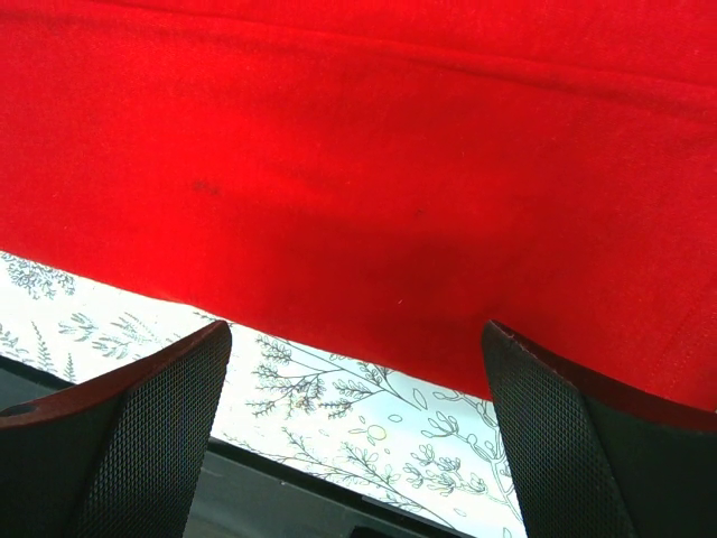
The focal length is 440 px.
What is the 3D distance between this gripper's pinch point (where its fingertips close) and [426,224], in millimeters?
45

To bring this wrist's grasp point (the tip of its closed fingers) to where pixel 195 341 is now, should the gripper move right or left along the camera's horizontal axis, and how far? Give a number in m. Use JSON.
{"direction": "left", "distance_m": 0.044}

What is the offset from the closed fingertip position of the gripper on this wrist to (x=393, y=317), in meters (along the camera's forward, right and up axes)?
(0.023, 0.015, 0.002)

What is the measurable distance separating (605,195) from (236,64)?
5.10 inches

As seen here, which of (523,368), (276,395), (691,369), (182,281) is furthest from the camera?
(276,395)

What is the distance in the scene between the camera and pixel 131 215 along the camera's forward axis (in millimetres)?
189

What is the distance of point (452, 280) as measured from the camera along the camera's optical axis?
0.162m

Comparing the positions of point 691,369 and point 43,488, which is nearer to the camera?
point 43,488

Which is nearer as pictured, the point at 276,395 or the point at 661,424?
the point at 661,424

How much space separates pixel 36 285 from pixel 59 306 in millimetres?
16

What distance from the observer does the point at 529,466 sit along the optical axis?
0.107 m

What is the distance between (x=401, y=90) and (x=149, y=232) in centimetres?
12.2

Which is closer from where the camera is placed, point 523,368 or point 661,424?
point 661,424

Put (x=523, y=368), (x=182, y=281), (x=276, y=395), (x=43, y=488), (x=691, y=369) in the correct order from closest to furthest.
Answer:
(x=43, y=488) < (x=523, y=368) < (x=691, y=369) < (x=182, y=281) < (x=276, y=395)

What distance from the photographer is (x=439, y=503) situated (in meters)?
0.215

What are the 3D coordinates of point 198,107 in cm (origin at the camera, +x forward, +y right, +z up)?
(16.1, -5.9, 6.2)

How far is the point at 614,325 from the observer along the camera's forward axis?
152 mm

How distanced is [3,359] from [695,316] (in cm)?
35.7

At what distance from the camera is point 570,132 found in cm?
13.2

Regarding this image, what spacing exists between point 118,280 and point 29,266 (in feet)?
0.217

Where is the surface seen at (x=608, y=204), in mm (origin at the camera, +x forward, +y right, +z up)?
(137, 79, 22)

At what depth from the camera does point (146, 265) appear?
0.640 feet

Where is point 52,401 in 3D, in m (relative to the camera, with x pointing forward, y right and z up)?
(0.081, -0.057, -0.024)

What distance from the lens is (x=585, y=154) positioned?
0.438 feet

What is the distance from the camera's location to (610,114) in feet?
0.419

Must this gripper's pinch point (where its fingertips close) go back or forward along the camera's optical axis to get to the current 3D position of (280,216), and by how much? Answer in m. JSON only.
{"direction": "forward", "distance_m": 0.021}

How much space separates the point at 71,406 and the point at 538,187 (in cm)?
13.6
